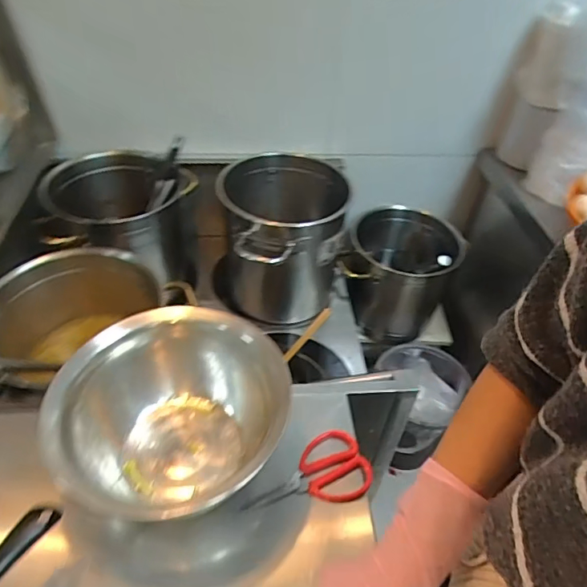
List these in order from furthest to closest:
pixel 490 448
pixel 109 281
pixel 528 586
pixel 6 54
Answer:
pixel 6 54, pixel 109 281, pixel 490 448, pixel 528 586

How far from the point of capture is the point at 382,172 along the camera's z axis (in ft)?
4.389

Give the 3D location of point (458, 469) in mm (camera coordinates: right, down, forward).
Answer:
(133, 142, 387)

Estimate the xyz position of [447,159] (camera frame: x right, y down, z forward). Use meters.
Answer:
(0.434, -0.378, 1.351)

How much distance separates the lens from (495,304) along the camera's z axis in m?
1.455

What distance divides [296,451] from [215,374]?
15.2 cm

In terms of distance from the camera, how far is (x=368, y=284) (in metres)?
1.334

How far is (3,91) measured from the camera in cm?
112.9

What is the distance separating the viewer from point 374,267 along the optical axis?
1.292 meters

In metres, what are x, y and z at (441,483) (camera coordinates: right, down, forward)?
(0.121, 0.156, 0.392)

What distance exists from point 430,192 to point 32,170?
1.100 meters

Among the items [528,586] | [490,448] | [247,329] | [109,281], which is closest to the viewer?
[528,586]

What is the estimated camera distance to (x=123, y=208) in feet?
4.291

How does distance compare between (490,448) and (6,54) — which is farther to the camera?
(6,54)

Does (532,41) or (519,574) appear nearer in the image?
(519,574)

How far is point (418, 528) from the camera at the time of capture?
378 mm

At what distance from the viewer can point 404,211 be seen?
1477 millimetres

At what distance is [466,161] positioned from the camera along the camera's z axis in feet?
4.579

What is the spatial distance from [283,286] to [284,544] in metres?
0.642

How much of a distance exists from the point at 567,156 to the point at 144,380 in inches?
41.05

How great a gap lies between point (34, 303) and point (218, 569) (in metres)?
0.580

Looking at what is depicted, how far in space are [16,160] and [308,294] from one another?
813 millimetres

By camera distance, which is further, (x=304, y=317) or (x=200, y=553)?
(x=304, y=317)
